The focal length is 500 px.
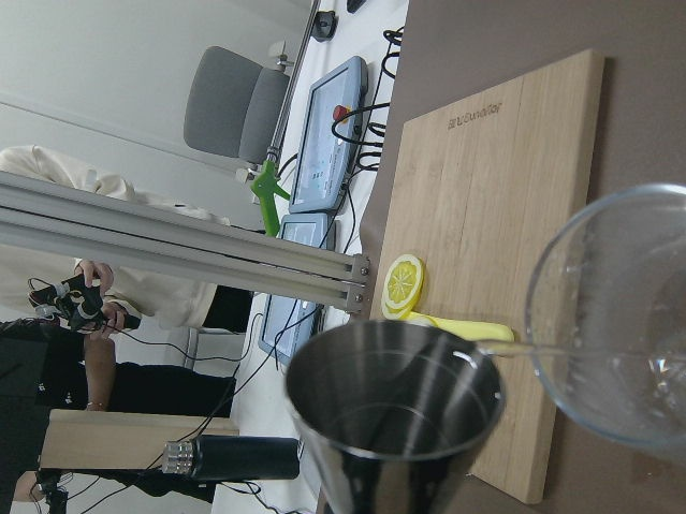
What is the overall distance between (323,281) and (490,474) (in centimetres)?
27.8

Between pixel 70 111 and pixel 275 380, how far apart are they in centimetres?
183.5

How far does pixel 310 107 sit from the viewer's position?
1.11 metres

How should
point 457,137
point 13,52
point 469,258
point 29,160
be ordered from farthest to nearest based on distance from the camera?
point 13,52 → point 29,160 → point 457,137 → point 469,258

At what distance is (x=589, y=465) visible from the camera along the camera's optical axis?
320 millimetres

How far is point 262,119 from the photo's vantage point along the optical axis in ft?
7.11

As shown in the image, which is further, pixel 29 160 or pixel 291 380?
pixel 29 160

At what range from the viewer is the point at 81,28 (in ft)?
7.32

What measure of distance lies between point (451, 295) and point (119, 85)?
2336mm

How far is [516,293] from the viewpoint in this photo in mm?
380

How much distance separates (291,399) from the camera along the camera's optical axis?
0.19 metres

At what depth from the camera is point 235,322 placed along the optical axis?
5.226ft

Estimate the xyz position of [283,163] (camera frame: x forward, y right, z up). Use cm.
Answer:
(121.9, -14.4, 22.8)

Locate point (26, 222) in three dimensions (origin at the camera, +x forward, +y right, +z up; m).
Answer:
(0.438, -0.278, 0.030)

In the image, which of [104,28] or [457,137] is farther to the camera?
[104,28]

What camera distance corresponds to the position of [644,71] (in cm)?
34.4

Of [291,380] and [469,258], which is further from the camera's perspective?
[469,258]

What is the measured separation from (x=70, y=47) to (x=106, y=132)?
0.39m

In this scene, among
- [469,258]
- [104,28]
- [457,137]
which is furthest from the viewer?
[104,28]

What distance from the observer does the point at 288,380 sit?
193mm

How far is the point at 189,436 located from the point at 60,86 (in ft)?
5.97

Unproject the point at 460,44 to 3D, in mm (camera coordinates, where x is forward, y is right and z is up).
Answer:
(539, 126, 229)

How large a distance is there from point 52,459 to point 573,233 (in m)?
1.16
